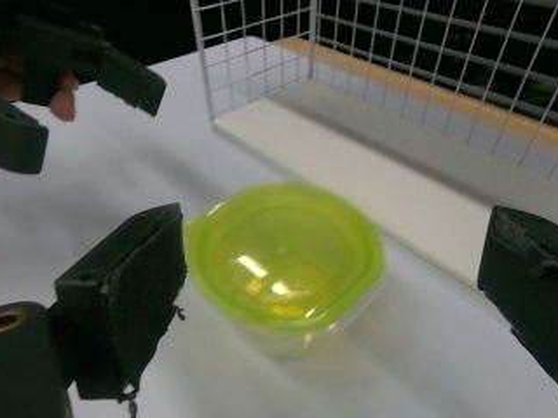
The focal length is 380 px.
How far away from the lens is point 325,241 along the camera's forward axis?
22.4cm

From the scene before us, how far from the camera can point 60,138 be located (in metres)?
0.406

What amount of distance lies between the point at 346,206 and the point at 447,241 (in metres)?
0.099

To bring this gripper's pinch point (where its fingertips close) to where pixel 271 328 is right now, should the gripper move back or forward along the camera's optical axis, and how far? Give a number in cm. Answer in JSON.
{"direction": "forward", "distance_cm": 5.8}

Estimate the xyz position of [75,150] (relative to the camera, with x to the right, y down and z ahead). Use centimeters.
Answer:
(-20.4, -5.9, 38.8)

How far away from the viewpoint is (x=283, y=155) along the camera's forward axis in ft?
1.162

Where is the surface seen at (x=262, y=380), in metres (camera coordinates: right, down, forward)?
(-0.009, 0.098, 0.215)

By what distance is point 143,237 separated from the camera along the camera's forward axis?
0.078 m

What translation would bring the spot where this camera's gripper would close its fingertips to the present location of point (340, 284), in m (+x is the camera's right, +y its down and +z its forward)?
(0.019, 0.031, 0.085)

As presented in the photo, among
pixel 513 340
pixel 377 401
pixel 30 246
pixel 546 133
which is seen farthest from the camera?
pixel 546 133

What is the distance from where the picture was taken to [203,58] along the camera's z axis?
36.4 cm

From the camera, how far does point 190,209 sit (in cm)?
32.2

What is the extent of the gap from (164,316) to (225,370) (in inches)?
5.99

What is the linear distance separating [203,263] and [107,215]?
15.8 cm

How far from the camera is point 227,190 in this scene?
340 millimetres

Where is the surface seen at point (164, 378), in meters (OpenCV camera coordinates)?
(-0.065, 0.097, 0.217)

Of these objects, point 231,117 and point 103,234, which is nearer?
point 103,234

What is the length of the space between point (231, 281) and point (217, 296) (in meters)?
0.023

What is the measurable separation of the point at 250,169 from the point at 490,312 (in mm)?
231

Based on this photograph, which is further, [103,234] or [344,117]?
[344,117]

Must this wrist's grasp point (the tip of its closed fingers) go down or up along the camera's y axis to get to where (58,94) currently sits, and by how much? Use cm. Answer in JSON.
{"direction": "up", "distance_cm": 7.8}

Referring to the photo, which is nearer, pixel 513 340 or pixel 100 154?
pixel 513 340

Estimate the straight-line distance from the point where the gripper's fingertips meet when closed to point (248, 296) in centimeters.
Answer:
10.6

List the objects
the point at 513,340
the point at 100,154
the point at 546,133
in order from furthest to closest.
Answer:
1. the point at 546,133
2. the point at 100,154
3. the point at 513,340

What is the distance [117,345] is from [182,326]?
184mm

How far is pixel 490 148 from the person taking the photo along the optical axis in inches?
14.10

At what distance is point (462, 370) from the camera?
0.708 feet
